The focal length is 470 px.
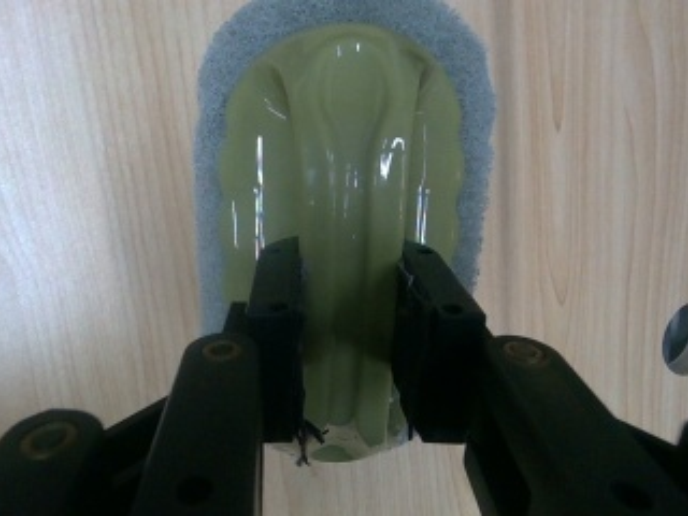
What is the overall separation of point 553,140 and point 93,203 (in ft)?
0.760

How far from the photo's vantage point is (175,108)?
191mm

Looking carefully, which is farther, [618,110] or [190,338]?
[618,110]

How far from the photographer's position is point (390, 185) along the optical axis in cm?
9.5

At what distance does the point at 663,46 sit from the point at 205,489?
329 mm

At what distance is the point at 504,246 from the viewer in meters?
0.260

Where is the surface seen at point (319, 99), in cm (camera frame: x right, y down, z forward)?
(-0.5, -3.1, 9.2)

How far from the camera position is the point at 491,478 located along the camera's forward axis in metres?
0.071

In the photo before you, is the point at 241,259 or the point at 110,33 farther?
the point at 110,33

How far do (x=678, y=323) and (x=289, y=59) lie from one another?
327 millimetres

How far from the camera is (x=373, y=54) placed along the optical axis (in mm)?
93

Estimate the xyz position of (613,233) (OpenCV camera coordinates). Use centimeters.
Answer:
(15.5, -1.4, 28.6)

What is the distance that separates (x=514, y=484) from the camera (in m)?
0.065

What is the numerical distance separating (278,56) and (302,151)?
0.021 m

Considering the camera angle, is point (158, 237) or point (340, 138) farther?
point (158, 237)

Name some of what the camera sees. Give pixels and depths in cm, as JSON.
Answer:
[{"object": "green scrubber", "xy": [349, 162], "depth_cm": 9.3}]

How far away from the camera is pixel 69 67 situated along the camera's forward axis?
6.88 inches

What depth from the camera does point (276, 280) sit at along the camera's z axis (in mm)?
85
